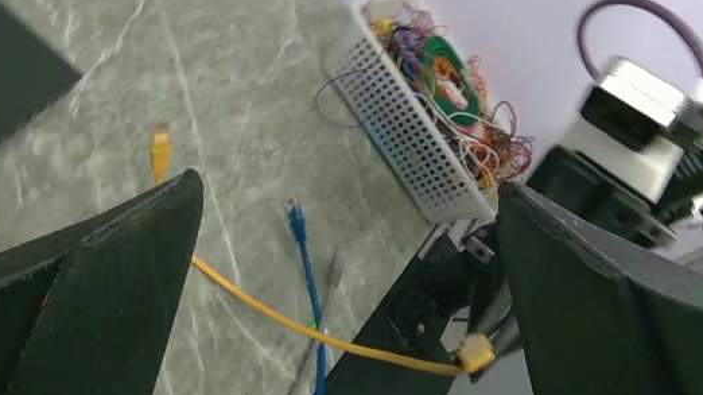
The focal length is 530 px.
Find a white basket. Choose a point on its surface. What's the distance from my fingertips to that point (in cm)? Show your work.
Where the fingertips would meet: at (347, 189), depth ~ 14.9 cm
White basket: at (446, 193), depth ~ 68.4 cm
Forward = object depth - fingertip depth = 68.4 - 14.9 = 53.5 cm
Right of the fingertips ~ 10.7 cm
Down from the fingertips ~ 6.9 cm
Distance = sqrt(forward**2 + right**2 + down**2) = sqrt(53.5**2 + 10.7**2 + 6.9**2) = 55.0 cm
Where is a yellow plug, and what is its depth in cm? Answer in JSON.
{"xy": [162, 148], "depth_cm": 45.9}
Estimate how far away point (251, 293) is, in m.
0.453
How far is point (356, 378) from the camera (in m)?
0.493
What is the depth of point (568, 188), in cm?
28.4
